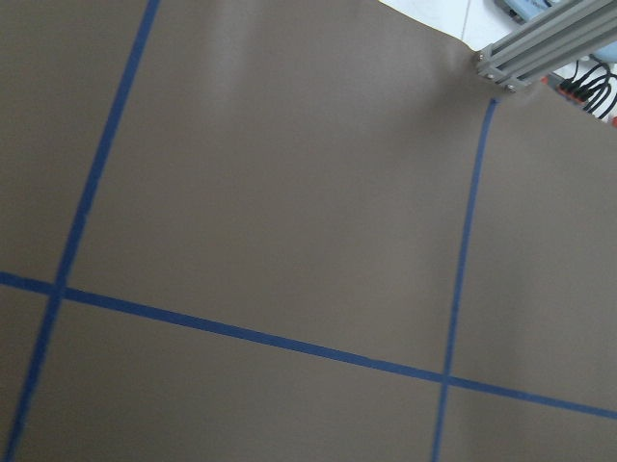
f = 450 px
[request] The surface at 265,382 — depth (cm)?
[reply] 43.6 cm
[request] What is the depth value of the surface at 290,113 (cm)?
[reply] 47.0 cm
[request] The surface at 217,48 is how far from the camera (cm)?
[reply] 44.9 cm
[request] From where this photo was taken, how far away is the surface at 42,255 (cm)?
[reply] 38.3 cm
